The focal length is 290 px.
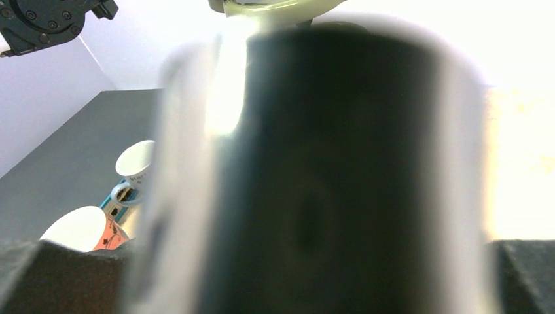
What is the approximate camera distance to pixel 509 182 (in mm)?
352

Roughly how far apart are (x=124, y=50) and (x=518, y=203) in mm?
835

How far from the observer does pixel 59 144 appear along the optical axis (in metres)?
0.57

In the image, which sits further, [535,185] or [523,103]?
[523,103]

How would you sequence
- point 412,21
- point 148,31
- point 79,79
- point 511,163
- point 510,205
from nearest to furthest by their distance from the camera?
point 510,205 < point 511,163 < point 412,21 < point 148,31 < point 79,79

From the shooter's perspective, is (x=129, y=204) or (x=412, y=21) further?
(x=412, y=21)

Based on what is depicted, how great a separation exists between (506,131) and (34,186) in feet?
2.53

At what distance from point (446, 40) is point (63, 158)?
2.381 ft

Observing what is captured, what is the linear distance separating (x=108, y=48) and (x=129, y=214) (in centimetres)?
48.8

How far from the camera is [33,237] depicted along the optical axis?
40.8 centimetres

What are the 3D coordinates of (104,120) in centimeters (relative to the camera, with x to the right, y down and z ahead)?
(-38.4, -9.0, 60.5)

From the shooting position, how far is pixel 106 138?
0.55 meters

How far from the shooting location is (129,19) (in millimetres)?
632

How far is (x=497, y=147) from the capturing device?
15.45 inches

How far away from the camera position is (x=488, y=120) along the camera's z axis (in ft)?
1.41

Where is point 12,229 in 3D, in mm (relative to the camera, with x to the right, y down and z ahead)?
(-413, 104, 429)

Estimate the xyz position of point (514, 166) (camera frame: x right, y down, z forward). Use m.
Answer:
(0.301, 0.006, 0.366)

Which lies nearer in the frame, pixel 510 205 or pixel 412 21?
pixel 510 205

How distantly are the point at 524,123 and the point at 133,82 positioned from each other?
2.822 ft

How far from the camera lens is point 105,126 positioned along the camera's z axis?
58.4cm

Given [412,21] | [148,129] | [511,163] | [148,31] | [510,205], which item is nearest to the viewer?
[510,205]

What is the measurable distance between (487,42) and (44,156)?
0.84 m

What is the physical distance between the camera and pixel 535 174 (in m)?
0.35
